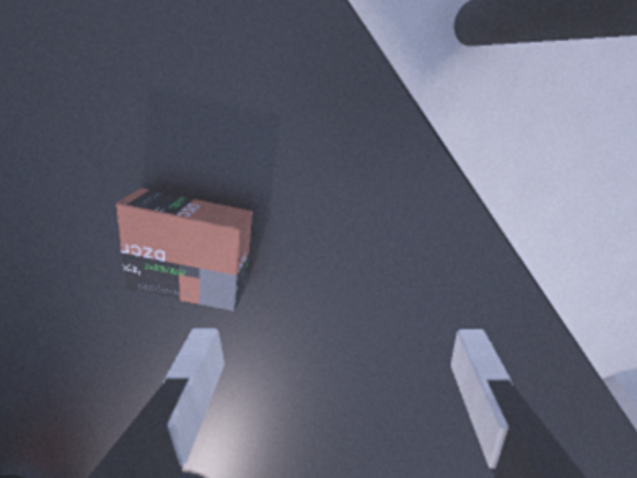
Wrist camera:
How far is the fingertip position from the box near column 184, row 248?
169 mm
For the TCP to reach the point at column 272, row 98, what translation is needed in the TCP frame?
37 mm left, 48 mm up and 164 mm forward
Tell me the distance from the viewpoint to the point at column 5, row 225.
274 mm
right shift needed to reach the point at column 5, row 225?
nope
